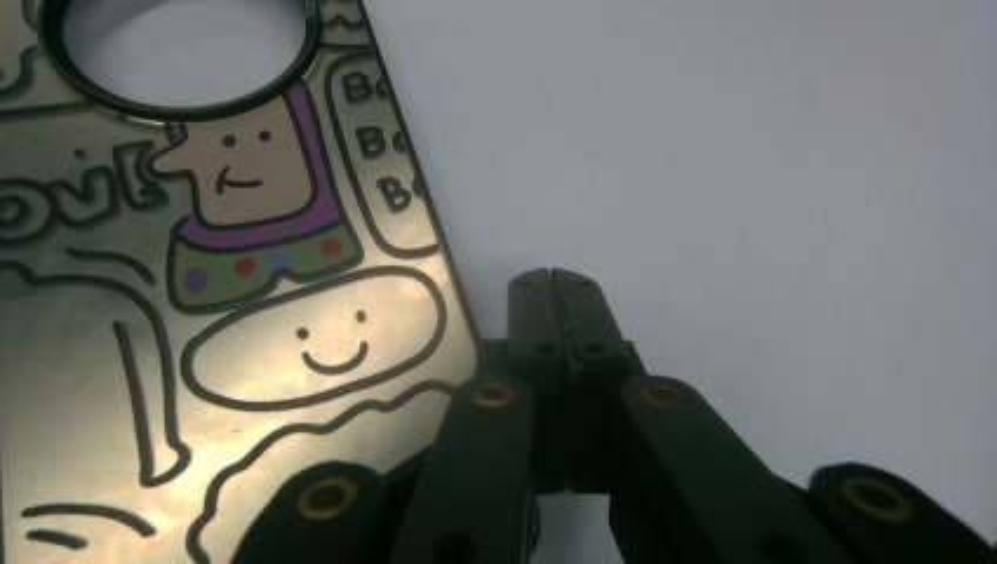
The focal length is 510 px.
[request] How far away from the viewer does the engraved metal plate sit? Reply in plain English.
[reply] The depth of the engraved metal plate is 9.2 centimetres.
